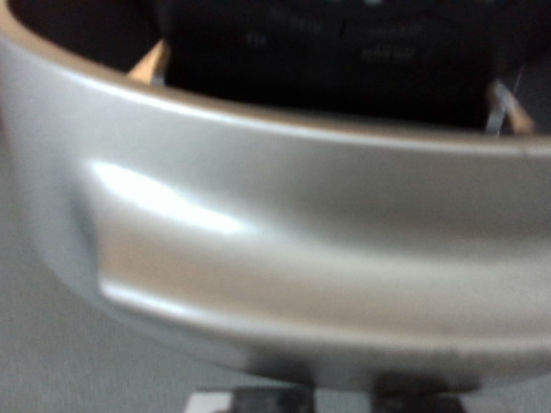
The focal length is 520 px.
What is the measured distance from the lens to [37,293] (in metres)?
0.383

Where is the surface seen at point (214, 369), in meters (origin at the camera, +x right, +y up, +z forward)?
(-0.047, -0.110, 0.354)

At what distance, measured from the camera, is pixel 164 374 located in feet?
1.148

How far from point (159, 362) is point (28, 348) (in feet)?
0.287

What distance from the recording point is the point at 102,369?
0.351m

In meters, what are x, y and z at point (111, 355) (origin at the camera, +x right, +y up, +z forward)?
(-0.117, -0.101, 0.358)

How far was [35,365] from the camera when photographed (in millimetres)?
347

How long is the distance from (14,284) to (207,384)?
0.162 meters

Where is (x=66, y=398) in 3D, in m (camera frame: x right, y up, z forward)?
(-0.138, -0.122, 0.336)

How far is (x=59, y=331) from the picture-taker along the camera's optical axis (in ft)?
1.197

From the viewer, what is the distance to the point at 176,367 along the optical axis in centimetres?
35.3

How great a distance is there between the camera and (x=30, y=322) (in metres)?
0.367

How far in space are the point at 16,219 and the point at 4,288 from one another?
67mm

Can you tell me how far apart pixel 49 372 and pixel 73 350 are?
2.0 cm

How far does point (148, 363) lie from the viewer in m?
0.355

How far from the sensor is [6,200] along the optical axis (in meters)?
0.441
